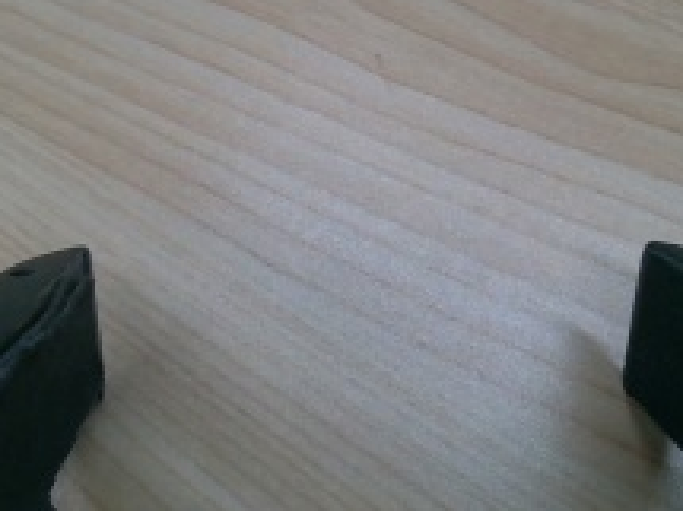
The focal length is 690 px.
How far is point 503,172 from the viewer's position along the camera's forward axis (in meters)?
0.12

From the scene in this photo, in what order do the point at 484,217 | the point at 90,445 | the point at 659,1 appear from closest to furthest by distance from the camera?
the point at 90,445 < the point at 484,217 < the point at 659,1

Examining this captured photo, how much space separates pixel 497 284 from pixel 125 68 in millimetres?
79

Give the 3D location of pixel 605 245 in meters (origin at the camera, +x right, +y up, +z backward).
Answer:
(0.043, 0.002, -0.115)

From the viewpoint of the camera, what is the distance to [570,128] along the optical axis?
0.414 feet

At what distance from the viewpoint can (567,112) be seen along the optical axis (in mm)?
128

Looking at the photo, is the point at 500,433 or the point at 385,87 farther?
the point at 385,87

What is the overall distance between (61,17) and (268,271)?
71 mm

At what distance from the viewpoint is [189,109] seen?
0.407 feet

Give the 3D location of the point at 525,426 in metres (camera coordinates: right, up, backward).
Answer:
(0.026, -0.024, -0.101)

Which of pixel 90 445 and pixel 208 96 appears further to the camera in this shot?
pixel 208 96

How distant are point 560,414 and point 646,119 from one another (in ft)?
0.20

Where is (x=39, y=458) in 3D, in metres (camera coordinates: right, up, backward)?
(-0.031, -0.021, -0.069)

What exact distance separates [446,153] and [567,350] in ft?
0.13

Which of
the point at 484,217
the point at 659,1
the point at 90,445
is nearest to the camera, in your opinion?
the point at 90,445

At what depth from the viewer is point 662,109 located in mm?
129

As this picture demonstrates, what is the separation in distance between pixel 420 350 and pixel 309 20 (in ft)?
0.23

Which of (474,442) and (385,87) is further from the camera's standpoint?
(385,87)

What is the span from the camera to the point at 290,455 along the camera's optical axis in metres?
0.10

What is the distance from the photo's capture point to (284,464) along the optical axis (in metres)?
0.10

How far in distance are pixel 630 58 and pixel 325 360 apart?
85 mm

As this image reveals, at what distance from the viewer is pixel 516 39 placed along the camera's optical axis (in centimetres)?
13.6

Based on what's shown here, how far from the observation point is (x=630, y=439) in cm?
10.1
